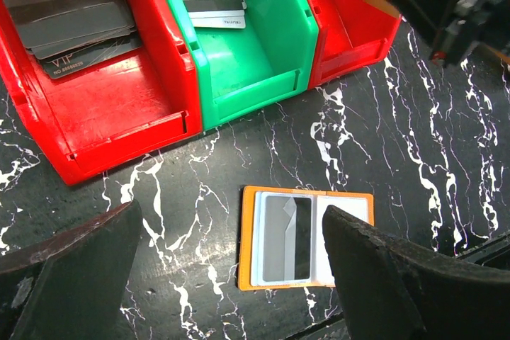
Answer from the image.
In the pointing direction, the distance still to close between the jaws and the white credit card located at (230, 21) is 240 mm.
